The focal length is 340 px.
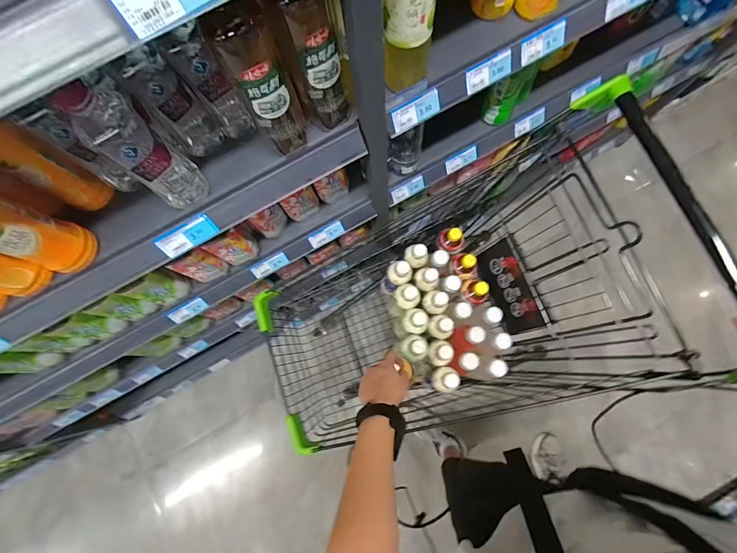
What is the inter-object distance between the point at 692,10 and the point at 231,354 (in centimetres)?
170.8

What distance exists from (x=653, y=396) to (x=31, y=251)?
6.563 ft

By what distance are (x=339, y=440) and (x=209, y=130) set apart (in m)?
0.652

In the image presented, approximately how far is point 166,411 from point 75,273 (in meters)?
1.187

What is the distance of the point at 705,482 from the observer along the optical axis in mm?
1336

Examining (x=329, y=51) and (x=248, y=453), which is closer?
(x=329, y=51)

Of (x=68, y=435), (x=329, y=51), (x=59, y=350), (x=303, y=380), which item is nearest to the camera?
(x=329, y=51)

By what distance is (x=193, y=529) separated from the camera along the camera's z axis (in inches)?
55.87

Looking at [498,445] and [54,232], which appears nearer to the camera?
[54,232]

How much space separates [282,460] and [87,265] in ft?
3.951

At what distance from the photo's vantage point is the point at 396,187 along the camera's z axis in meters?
0.761

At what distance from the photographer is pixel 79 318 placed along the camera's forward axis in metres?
0.600

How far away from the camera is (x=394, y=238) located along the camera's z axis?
103.5 centimetres

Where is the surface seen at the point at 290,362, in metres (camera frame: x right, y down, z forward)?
(-0.194, 0.215, 0.858)

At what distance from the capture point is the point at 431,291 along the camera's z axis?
84.7 cm

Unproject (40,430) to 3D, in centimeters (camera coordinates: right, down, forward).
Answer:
(-90.1, 42.2, 94.4)

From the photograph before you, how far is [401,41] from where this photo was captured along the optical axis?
1.361 ft

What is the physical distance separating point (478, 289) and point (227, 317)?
730mm

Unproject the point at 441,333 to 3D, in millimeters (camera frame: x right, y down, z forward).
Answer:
(175, 136, 817)

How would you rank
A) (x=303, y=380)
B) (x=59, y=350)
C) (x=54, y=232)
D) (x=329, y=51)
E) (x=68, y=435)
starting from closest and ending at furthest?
(x=329, y=51)
(x=54, y=232)
(x=59, y=350)
(x=303, y=380)
(x=68, y=435)

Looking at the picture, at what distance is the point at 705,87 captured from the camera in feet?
4.958

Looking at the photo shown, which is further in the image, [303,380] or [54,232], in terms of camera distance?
[303,380]

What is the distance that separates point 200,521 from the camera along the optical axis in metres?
1.430
